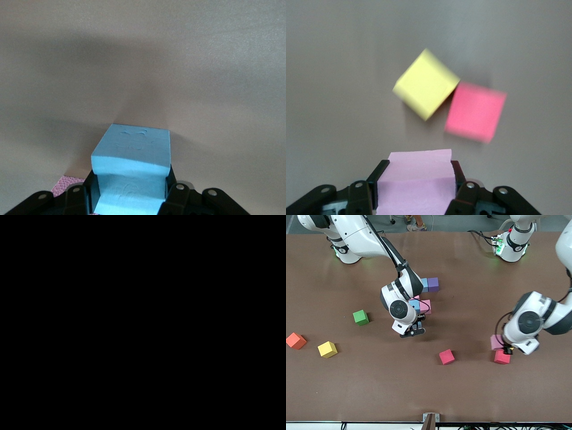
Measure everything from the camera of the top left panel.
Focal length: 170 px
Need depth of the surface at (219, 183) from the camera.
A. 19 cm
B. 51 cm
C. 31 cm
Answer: A.
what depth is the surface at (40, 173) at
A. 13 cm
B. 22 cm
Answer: B.
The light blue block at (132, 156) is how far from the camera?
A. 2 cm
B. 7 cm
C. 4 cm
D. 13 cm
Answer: D.
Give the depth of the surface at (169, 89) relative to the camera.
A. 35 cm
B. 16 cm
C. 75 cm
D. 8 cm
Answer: B.
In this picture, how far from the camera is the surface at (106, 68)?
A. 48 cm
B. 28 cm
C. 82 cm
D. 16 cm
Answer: D.
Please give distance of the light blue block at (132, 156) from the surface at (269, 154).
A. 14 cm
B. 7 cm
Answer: A.
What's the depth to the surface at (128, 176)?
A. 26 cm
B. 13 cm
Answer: B.
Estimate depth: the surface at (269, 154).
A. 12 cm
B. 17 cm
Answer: B.
